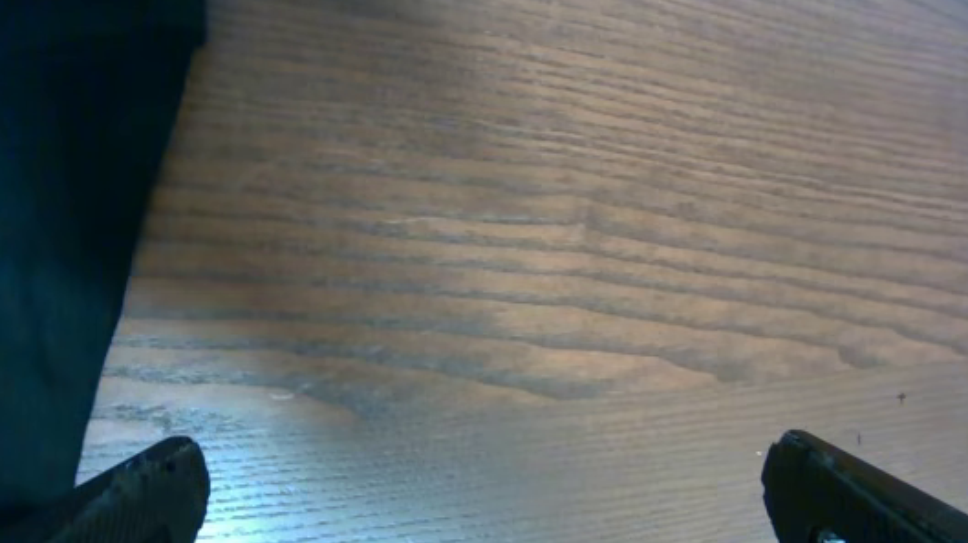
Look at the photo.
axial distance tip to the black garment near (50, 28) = 11.1 cm.
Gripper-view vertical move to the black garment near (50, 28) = Up.
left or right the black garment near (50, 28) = Left.
